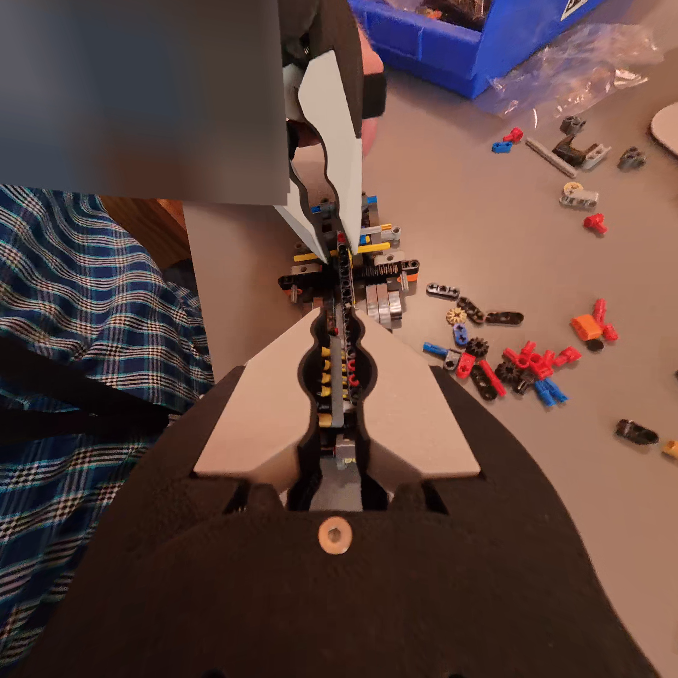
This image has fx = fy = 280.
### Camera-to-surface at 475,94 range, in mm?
278 mm

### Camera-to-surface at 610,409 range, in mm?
163 mm

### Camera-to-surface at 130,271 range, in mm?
228 mm

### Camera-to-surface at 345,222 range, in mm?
181 mm

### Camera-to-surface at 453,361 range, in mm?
183 mm

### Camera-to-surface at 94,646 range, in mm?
38 mm

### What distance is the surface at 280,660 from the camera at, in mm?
37 mm

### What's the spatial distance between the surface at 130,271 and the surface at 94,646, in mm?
251 mm

